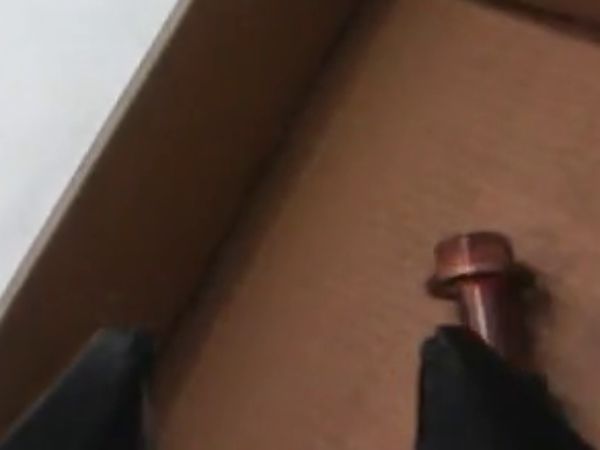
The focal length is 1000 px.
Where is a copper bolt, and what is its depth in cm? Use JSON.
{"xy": [471, 261], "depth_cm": 19.4}
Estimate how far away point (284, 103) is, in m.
0.232
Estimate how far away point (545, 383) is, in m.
0.190
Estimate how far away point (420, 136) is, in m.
0.223
